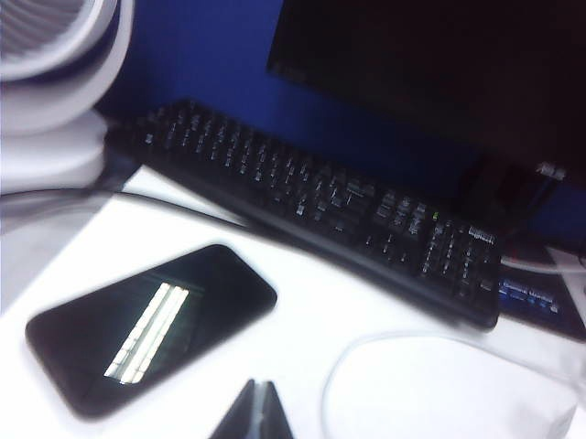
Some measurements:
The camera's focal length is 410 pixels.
Operator: In 3D, how far are the fingertips from the black keyboard at column 320, row 196, in metres?
Robot: About 0.366 m.
Operator: Fingertips to the black phone at column 147, row 320, what's the distance, in metres?
Robot: About 0.218 m.
